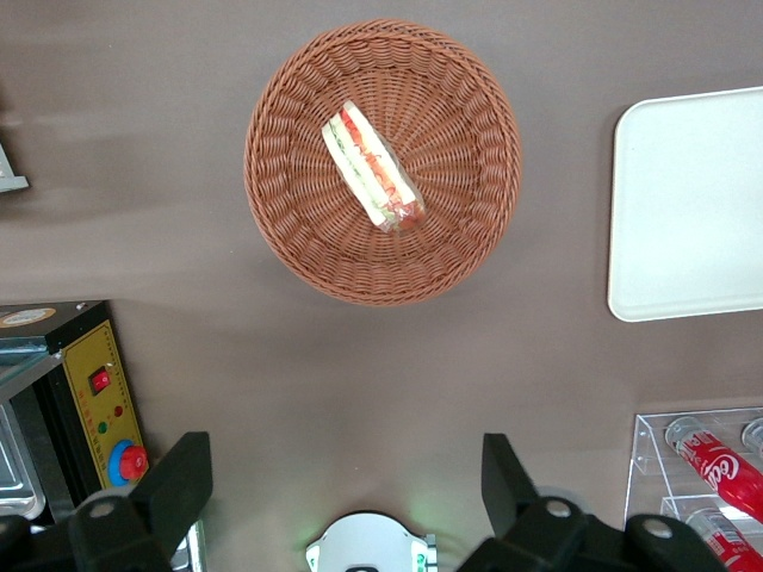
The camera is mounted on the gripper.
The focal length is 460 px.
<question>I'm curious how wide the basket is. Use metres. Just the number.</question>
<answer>0.293</answer>
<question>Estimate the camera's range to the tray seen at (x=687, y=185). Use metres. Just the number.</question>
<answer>0.544</answer>
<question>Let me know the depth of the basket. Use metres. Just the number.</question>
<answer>0.502</answer>
